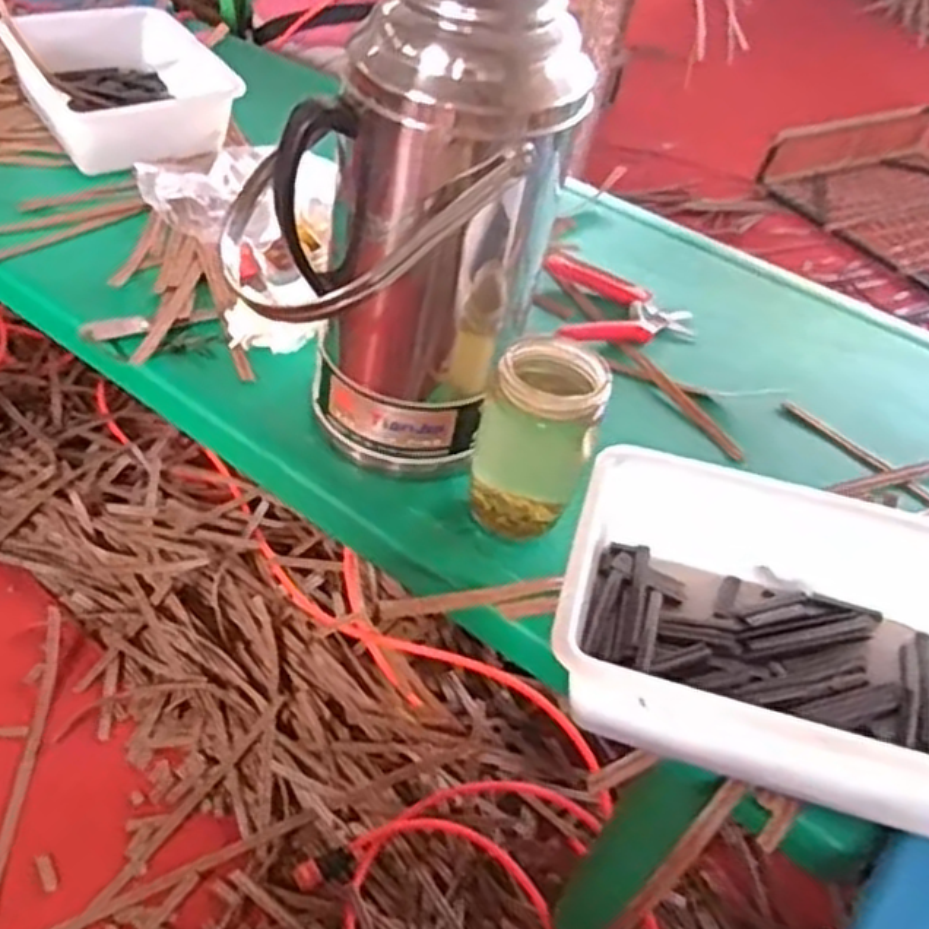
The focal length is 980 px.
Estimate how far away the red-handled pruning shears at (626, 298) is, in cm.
95.1
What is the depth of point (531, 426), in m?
0.657
